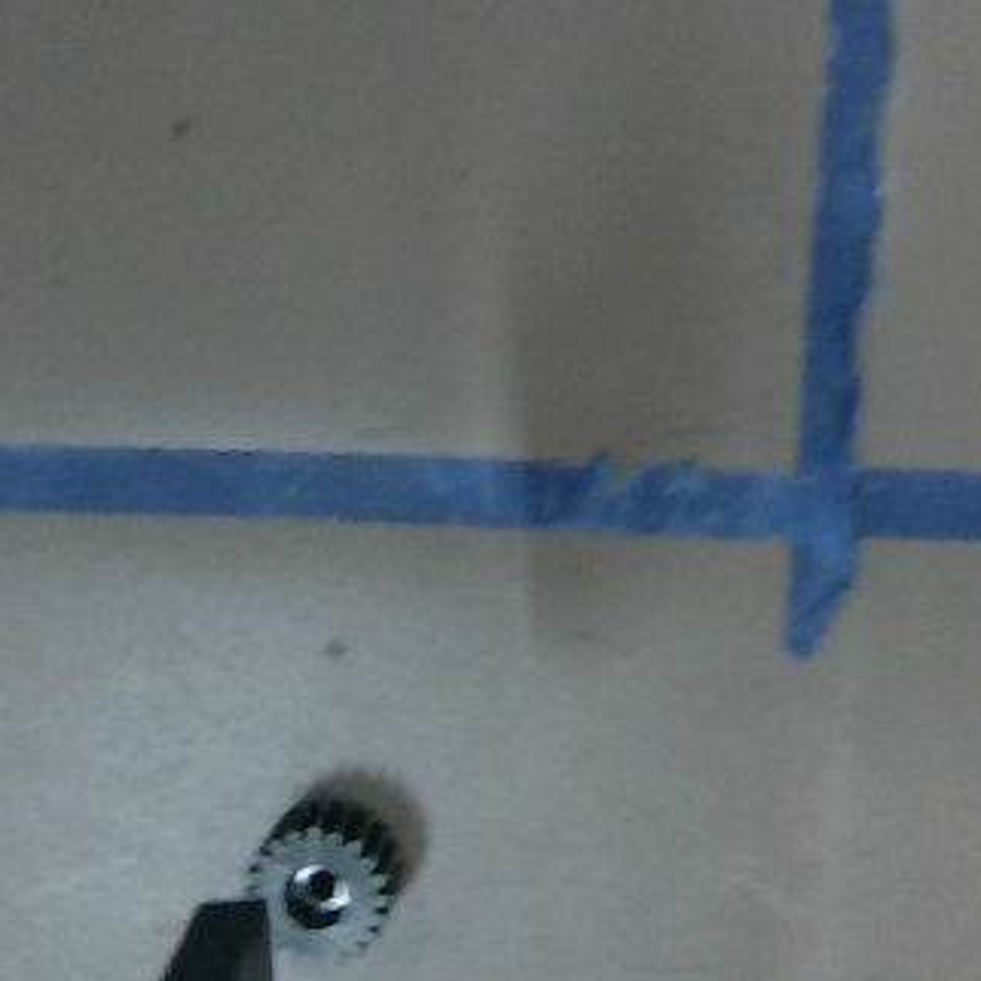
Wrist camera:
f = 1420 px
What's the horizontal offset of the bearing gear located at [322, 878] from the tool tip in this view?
left 4.4 cm
